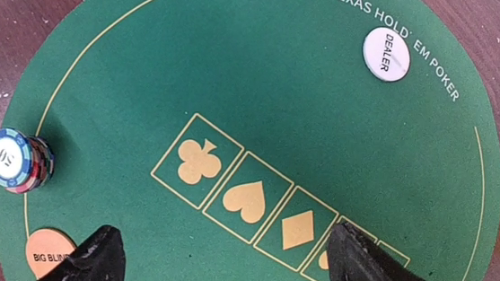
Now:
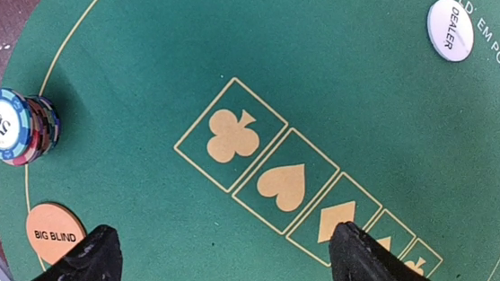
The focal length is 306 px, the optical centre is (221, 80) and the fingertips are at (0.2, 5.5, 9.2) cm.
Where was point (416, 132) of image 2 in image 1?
[362, 146]
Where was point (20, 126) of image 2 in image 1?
[22, 158]
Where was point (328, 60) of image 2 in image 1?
[275, 93]
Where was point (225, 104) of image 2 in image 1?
[190, 135]
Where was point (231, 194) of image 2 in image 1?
[201, 210]
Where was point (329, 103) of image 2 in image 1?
[279, 128]
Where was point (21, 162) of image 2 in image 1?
[23, 189]
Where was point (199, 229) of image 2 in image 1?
[177, 243]
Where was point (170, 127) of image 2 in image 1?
[146, 157]
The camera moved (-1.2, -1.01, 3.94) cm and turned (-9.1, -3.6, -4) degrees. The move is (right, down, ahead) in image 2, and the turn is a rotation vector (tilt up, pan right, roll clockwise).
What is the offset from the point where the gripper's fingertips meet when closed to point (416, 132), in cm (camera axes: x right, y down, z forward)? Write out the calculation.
In image 1: (362, 146)
Lens distortion: too large to triangulate
Estimated depth: about 17.6 cm
Right of the camera: about 13.3 cm
Down from the camera: about 3.5 cm
Offset = (right, down, depth) - fingertips = (13.3, 3.5, 17.6) - (0.2, 5.5, 9.2) = (13.1, -2.0, 8.4) cm
Between the fingers? no
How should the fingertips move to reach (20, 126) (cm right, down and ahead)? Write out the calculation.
In image 1: (22, 158)
Lens distortion: too large to triangulate
Estimated depth: about 13.9 cm
Right of the camera: about -10.8 cm
Down from the camera: about 2.5 cm
Offset = (right, down, depth) - fingertips = (-10.8, 2.5, 13.9) - (0.2, 5.5, 9.2) = (-11.0, -3.0, 4.7) cm
Between the fingers? no
